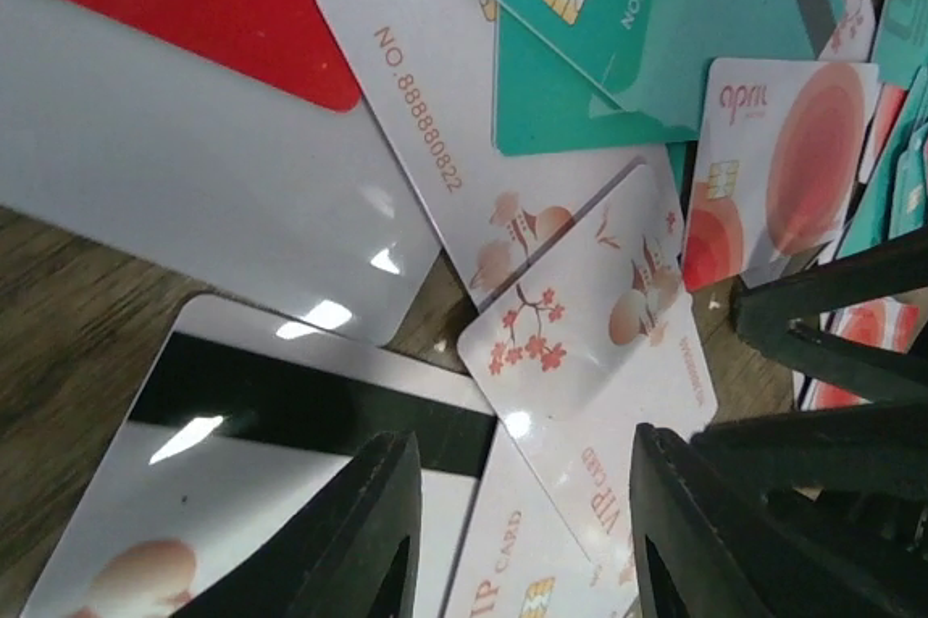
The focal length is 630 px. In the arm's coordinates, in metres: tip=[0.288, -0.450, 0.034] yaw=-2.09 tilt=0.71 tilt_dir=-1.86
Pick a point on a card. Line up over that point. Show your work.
Card: pixel (410, 25)
Going straight down, the gripper lands at: (443, 404)
Gap right in the image ≈ -0.004 m
Gap up in the image ≈ 0.063 m
Image right, in the arm's axes = (cos(yaw), sin(yaw)) = (cos(-2.09), sin(-2.09)) = (-0.496, -0.868)
Image up, in the arm's axes = (-sin(yaw), cos(yaw)) = (0.868, -0.496)
Move = gap right × image right + gap up × image up = -0.004 × (-0.496, -0.868) + 0.063 × (0.868, -0.496) = (0.057, -0.028) m
Target = tip + move = (0.288, -0.450) + (0.057, -0.028) = (0.345, -0.478) m
Length of the move = √(0.057² + (-0.028)²) = 0.064 m
Lined up before moving (within 0.02 m)? 0.064 ≥ 0.02, so no
